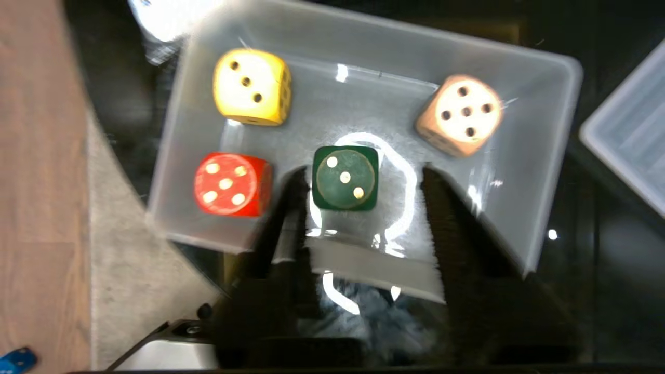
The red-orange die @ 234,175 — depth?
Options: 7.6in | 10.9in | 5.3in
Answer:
10.9in
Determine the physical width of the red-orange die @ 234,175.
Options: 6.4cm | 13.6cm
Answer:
6.4cm
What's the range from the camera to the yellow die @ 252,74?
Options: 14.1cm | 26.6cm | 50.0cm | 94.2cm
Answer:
26.6cm
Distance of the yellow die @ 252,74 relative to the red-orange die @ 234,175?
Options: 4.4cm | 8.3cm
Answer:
8.3cm
